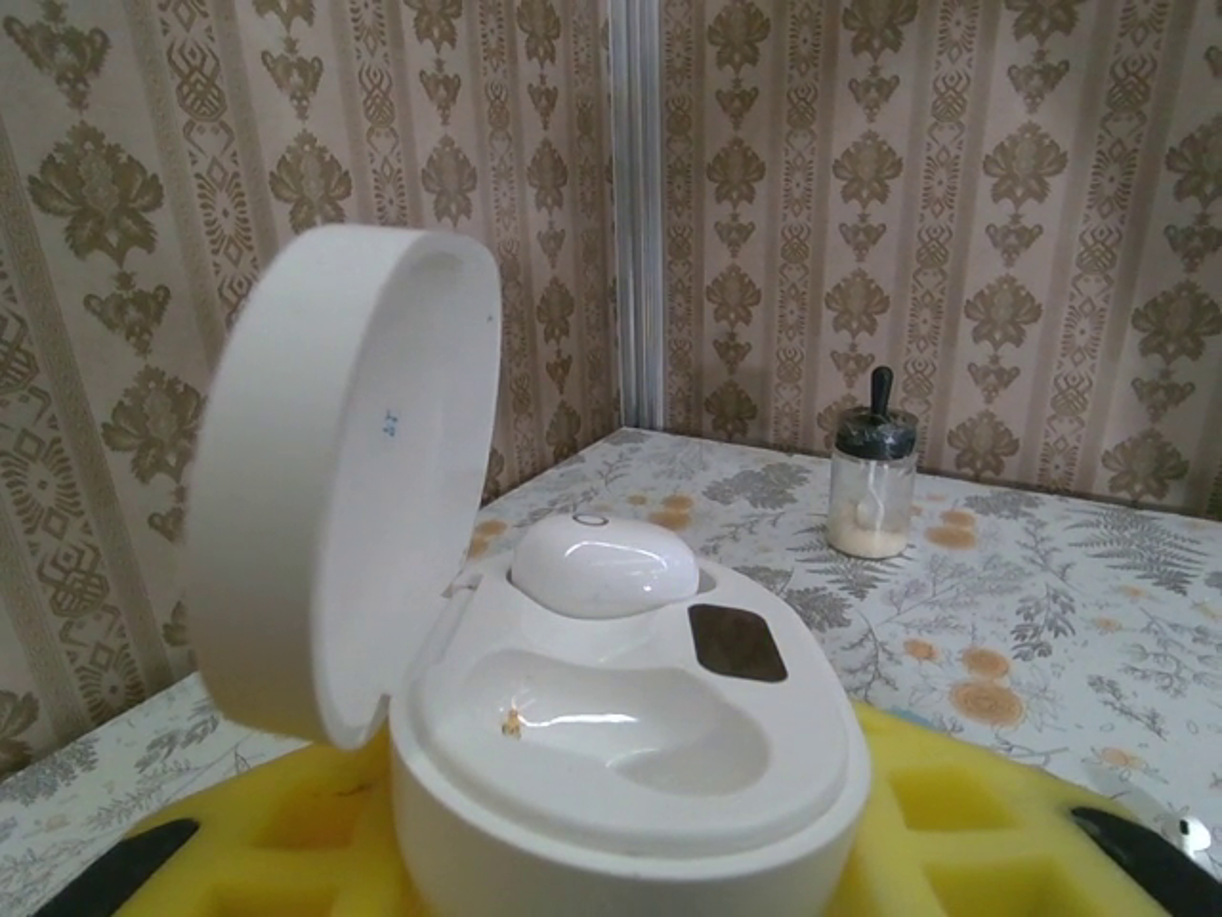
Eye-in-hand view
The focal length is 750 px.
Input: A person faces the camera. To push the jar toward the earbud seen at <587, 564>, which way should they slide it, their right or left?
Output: right
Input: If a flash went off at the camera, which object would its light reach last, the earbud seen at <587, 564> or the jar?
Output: the jar
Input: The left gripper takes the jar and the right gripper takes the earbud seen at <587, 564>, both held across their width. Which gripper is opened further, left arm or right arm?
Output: left arm
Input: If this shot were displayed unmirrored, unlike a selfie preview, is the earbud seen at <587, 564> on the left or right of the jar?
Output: left
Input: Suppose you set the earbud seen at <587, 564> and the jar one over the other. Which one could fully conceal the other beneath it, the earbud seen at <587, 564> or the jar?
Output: the jar
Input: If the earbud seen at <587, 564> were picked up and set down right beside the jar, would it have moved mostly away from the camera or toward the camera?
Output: away from the camera
